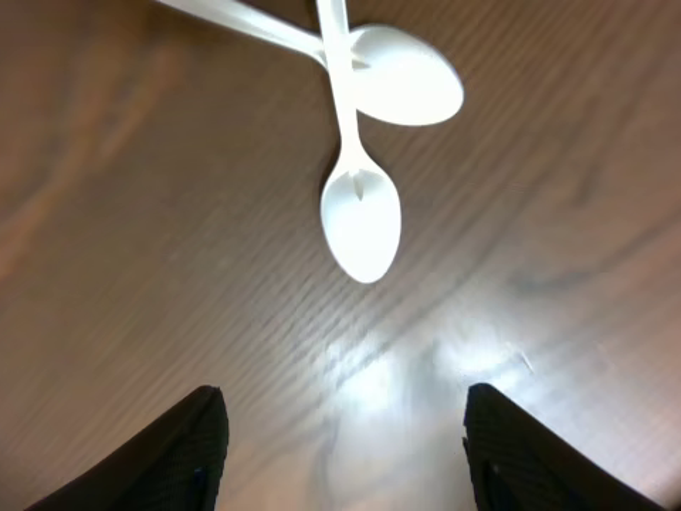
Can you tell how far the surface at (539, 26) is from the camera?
Approximately 20.4 cm
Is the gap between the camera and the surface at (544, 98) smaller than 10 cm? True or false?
False
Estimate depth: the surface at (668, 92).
Approximately 21.6 cm
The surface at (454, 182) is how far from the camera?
Approximately 22.3 cm
